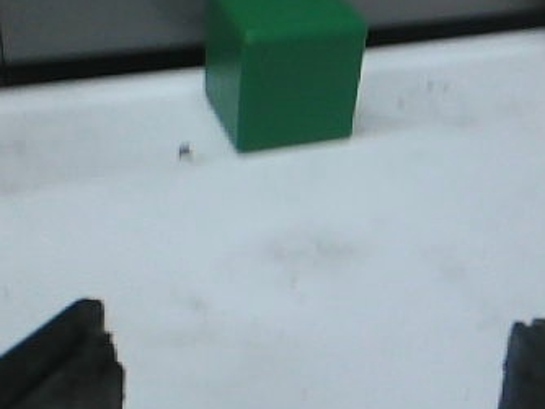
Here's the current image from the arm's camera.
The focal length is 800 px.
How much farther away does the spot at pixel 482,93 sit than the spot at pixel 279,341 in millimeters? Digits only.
126

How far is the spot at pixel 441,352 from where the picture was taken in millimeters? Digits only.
238

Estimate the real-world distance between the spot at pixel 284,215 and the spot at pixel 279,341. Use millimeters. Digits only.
59

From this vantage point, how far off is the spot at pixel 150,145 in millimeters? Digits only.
311

